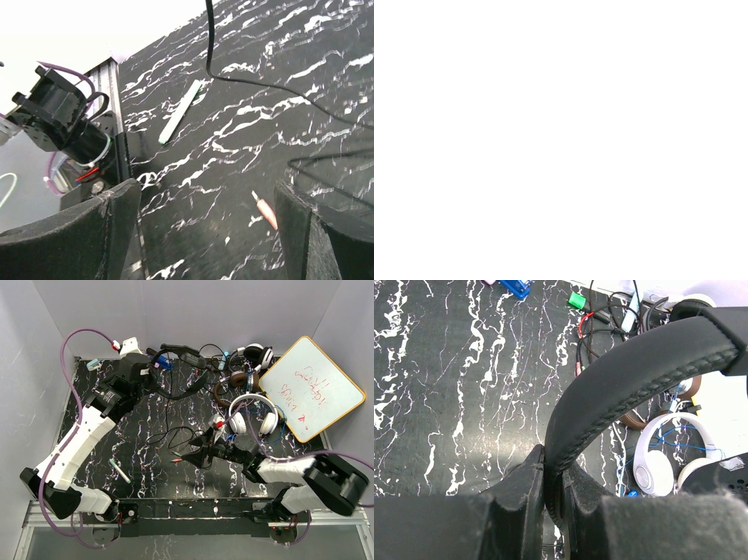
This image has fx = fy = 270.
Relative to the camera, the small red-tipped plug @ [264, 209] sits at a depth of 10.9 inches.
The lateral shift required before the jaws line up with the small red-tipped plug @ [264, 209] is 2.1 inches right.
